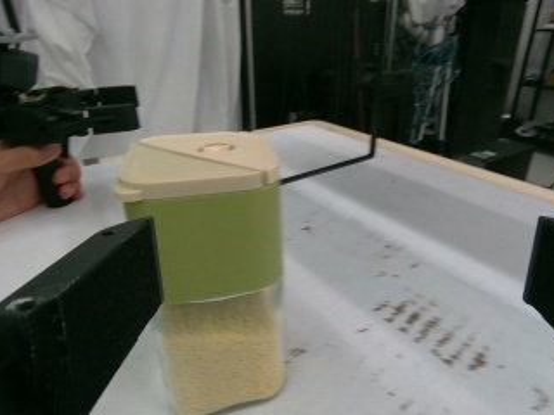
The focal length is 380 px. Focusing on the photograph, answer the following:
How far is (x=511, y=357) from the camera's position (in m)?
0.208

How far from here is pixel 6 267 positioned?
1.033 ft

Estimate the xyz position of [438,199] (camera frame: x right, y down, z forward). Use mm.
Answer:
(177, -9, 398)

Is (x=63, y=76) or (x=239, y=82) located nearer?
(x=63, y=76)

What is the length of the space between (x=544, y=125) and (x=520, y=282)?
302.5cm

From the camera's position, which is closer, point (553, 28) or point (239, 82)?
point (239, 82)

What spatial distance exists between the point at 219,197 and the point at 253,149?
0.034 meters

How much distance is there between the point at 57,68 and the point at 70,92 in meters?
1.245

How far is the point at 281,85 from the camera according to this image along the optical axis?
2059 millimetres

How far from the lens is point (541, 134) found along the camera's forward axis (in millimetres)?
2504

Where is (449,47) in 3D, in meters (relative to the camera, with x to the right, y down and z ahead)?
(1.014, -0.943, 2.125)

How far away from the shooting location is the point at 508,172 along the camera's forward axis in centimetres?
151.7

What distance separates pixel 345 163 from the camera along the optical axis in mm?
499

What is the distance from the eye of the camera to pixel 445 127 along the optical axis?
91.34 inches

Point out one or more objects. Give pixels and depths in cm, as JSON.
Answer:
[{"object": "container", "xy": [205, 260], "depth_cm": 14.8}]

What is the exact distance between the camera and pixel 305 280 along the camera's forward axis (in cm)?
28.1

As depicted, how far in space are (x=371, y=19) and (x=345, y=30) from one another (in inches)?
40.60

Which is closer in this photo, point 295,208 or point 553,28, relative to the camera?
point 295,208
